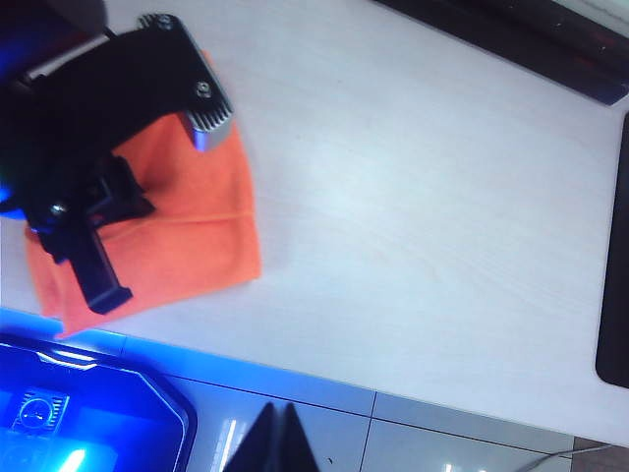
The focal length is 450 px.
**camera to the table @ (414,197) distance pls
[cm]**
Approx. 38.2 cm

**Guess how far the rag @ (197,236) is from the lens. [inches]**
Approx. 12.9 in

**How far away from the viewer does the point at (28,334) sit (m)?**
Approx. 0.915 m

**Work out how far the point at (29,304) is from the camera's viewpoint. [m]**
Approx. 0.299 m

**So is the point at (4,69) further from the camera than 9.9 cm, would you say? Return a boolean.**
True

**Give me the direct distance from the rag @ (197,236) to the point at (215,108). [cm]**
Approx. 13.1 cm

